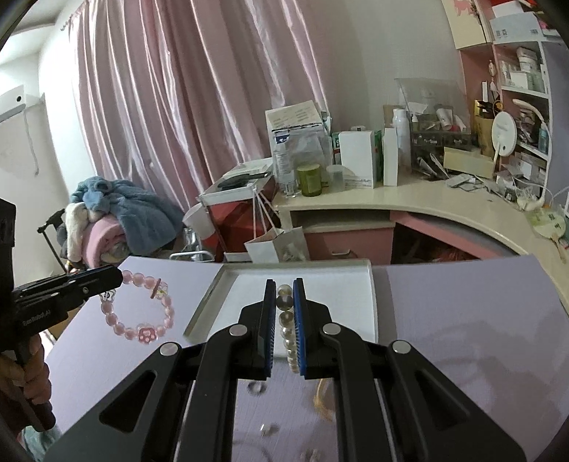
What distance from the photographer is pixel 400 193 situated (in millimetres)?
652

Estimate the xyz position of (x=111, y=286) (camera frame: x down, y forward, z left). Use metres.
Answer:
(0.047, 0.146, 0.146)

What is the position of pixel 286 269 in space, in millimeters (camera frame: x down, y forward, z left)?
(75, 434, -4)

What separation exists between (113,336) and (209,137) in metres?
0.947

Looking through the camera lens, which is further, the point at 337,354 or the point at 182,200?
the point at 182,200

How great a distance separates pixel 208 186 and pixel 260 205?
0.528m

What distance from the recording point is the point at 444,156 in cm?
66.6

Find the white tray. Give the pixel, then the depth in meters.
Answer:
(366,271), 0.388 meters

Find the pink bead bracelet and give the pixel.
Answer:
(139, 310)

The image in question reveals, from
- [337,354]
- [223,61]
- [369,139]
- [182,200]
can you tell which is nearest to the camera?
[337,354]

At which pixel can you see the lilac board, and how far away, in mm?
[468, 321], 239 mm

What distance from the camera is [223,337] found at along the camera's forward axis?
0.072 metres

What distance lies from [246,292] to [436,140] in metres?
0.889

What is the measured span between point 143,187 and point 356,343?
1535 millimetres

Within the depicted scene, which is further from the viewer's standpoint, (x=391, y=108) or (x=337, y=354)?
(x=391, y=108)

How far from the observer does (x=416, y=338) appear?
25.5 centimetres

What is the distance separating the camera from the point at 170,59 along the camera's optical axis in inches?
28.57

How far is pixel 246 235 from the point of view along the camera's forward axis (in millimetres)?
792

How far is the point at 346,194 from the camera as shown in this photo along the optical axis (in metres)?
0.713

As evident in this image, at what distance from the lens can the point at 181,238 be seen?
125.8 cm
